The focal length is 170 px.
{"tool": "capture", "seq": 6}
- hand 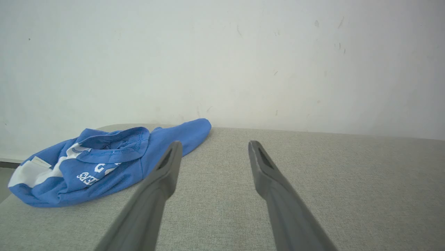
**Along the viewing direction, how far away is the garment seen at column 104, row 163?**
I'd say 10.3 in.

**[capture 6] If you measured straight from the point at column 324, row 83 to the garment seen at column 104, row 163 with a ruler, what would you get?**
About 23.0 in apart.

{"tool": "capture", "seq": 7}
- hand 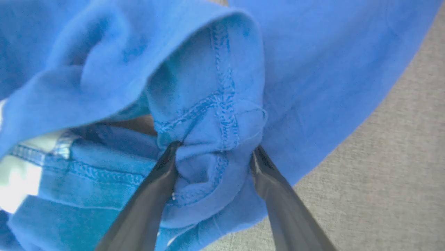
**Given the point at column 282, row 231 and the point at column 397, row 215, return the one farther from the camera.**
The point at column 397, row 215 lies farther out.

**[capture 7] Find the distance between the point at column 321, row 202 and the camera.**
The camera is 4.4 in from the point at column 321, row 202.

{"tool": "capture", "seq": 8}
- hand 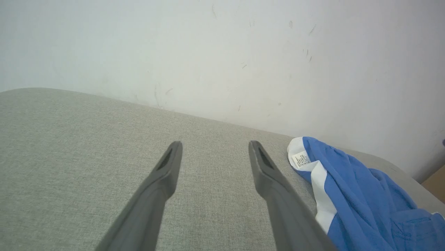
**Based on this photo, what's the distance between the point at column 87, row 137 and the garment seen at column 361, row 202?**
Roughly 15.4 in in a straight line.

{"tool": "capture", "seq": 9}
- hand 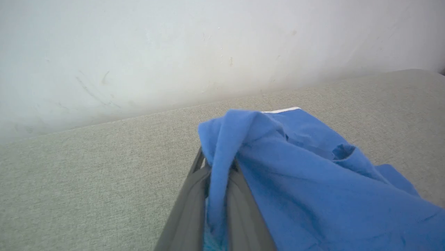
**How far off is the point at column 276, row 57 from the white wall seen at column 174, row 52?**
It comes to 8.0 in.

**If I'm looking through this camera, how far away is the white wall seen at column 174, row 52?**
About 11.5 in from the camera.

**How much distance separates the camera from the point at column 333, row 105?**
About 11.1 in.

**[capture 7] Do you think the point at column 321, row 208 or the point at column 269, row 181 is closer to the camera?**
It looks like the point at column 269, row 181 is nearer.

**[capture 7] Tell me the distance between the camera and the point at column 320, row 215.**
The camera is 4.4 in from the point at column 320, row 215.

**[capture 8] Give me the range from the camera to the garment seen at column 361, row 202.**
Maybe 8.8 in.

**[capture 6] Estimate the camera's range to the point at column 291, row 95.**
Roughly 21.4 in.

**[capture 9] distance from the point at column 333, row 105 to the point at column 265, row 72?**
About 6.0 in.

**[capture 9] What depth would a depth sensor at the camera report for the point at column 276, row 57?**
Looks like 13.8 in.

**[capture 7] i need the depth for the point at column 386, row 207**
It's roughly 4.3 in from the lens.

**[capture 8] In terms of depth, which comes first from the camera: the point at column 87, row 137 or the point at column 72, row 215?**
That's the point at column 72, row 215.

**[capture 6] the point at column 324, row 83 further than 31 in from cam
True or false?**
false

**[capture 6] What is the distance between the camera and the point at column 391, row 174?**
11.9 in, roughly.

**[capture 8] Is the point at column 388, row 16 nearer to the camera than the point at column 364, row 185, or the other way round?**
It looks like the point at column 364, row 185 is nearer.

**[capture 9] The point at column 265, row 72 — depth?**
About 14.7 in from the camera.

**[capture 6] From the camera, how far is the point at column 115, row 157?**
Estimated at 10.3 in.

